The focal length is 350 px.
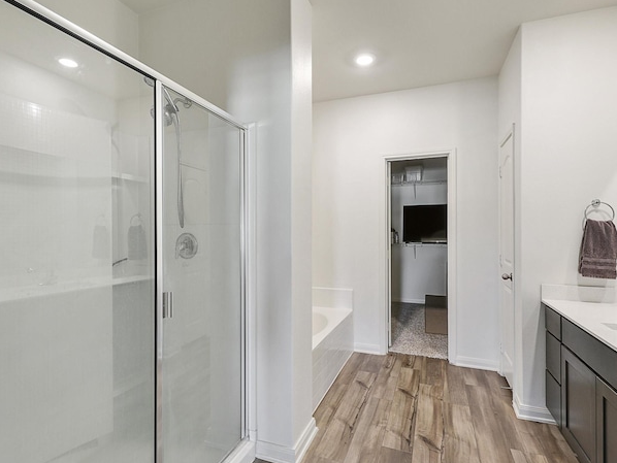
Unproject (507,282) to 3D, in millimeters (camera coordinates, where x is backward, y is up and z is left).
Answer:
(-2777, -407, -1605)

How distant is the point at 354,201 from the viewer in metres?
3.57

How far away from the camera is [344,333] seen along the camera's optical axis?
3244mm

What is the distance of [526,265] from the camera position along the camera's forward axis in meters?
2.29

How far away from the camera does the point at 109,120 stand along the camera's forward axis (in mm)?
1241

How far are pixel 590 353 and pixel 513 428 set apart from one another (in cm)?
89

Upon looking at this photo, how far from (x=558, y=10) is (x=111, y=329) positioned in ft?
9.98

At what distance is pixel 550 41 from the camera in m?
2.24

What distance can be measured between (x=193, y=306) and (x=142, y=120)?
0.83 meters

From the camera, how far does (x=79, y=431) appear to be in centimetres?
118

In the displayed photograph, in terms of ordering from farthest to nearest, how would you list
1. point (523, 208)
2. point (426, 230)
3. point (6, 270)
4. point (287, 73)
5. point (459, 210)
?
1. point (426, 230)
2. point (459, 210)
3. point (523, 208)
4. point (287, 73)
5. point (6, 270)

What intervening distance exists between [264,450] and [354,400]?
87cm

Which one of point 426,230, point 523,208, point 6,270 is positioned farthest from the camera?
point 426,230

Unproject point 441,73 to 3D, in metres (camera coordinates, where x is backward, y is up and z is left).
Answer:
(-3.05, 1.41, -1.19)

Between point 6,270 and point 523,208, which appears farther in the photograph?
point 523,208

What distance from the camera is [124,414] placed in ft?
4.25

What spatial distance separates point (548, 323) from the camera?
7.21 ft

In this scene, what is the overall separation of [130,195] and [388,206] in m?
2.70

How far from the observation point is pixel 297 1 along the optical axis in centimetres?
195

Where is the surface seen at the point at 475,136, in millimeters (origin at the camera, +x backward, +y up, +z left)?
(-3154, 877, -1540)

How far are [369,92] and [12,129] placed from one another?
3076 mm

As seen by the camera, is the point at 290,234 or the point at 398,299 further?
the point at 398,299

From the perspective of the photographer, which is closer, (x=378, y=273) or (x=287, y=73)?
(x=287, y=73)
